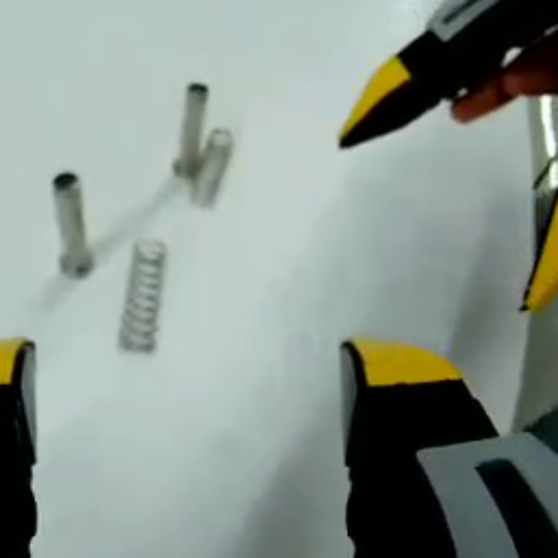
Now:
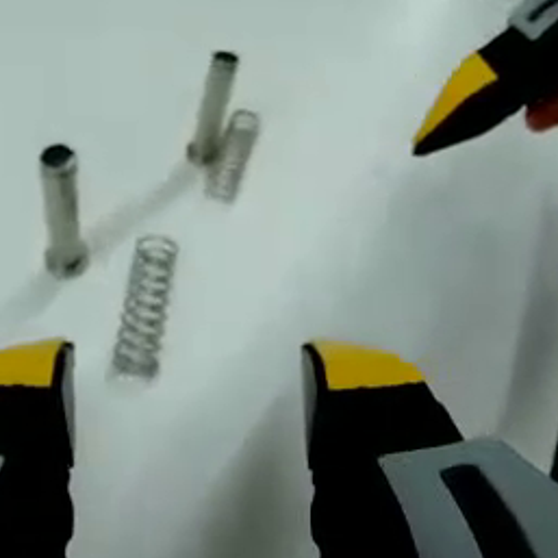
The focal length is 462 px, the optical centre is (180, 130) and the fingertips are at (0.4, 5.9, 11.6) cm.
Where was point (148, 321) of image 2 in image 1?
[146, 309]
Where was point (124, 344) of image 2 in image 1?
[127, 328]
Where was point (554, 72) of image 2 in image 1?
[473, 68]
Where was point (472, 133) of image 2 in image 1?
[389, 128]
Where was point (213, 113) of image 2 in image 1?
[193, 135]
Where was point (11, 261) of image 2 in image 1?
[31, 268]
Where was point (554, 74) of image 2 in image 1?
[473, 70]
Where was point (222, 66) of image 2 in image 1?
[196, 95]
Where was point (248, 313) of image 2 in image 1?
[229, 299]
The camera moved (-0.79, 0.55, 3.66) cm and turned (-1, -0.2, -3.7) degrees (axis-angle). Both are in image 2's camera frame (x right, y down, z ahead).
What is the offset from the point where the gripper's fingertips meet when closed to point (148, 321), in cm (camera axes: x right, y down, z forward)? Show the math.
Match in image 1: (146, 309)
Lens distortion: large, but it mostly cancels out here
Corrected for the turn = (146, 309) rotated by (1, 0.2, 3.7) degrees = (137, 297)
Disparity in y = 297 - 321 = -24 px
Pixels from centre = 297 - 130 = 167 px
Depth = (focal length * move down - pixels from centre * move ahead) / disparity = (462 * 0.55 - 167 * 3.66) / (-24) = (254.1 - 611.22) / (-24) = -357.12 / (-24) = 14.9 cm
Right of the camera ≈ -1.1 cm
Down from the camera ≈ 6.6 cm
From the fingertips = (right, down, depth) - fingertips = (-1.1, 6.6, 14.9) - (0.4, 5.9, 11.6) = (-1.5, 0.7, 3.3) cm
Would closing now pinch that exact spot? no
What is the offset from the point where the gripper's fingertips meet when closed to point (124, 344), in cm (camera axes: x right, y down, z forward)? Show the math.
Match in image 1: (127, 328)
Lens distortion: large, but it mostly cancels out here
Corrected for the turn = (127, 328) rotated by (1, 0.2, 3.7) degrees = (117, 315)
Disparity in y = 315 - 344 = -29 px
Pixels from centre = 315 - 130 = 185 px
Depth = (focal length * move down - pixels from centre * move ahead) / disparity = (462 * 0.55 - 185 * 3.66) / (-29) = (254.1 - 677.1) / (-29) = -423 / (-29) = 14.6 cm
Right of the camera ≈ -1.9 cm
Down from the camera ≈ 7.4 cm
From the fingertips = (right, down, depth) - fingertips = (-1.9, 7.4, 14.6) - (0.4, 5.9, 11.6) = (-2.3, 1.5, 3.0) cm
Would closing now pinch that exact spot? no
